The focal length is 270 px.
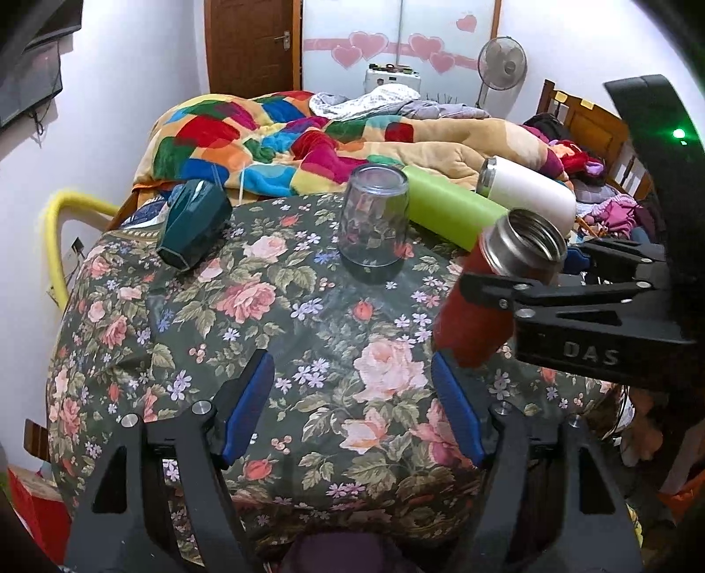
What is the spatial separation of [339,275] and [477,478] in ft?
0.76

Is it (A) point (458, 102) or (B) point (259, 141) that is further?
(A) point (458, 102)

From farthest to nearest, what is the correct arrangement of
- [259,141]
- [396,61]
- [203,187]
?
[396,61], [259,141], [203,187]

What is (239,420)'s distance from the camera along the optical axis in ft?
0.23

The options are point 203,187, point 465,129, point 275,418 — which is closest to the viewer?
point 275,418

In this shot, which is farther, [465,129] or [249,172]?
[465,129]

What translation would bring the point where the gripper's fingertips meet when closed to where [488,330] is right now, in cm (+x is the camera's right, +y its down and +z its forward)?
(8.7, -0.4, 2.8)

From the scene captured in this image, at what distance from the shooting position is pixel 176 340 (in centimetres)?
21.4

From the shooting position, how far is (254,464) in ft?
0.52

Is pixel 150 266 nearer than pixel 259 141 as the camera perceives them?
Yes

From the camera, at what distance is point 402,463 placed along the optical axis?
0.538 feet

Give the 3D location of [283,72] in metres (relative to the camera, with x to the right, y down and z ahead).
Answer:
(-0.664, -1.987, 1.921)

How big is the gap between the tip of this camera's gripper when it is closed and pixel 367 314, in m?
0.11

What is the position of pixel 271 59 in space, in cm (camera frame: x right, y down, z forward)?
(-76.8, -209.5, 179.3)

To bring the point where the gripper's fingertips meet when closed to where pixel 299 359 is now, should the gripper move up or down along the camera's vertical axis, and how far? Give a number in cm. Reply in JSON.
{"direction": "down", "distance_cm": 2.7}

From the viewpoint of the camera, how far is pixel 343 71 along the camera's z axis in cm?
157.9

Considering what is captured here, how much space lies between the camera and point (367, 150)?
0.64 metres

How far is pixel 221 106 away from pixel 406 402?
2.969 feet

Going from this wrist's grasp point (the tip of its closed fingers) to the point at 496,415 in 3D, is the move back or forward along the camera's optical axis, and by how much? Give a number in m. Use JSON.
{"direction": "back", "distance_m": 0.065}

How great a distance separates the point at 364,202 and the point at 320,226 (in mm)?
94

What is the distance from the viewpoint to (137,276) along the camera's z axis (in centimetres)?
33.5

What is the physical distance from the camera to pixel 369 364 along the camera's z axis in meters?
0.21

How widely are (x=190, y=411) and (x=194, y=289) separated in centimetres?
22.2

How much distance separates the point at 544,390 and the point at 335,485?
0.20 metres

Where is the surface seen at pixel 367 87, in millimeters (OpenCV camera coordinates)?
(91, -1308, 1458)

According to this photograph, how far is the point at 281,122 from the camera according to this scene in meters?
0.80

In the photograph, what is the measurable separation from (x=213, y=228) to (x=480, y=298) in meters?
0.27
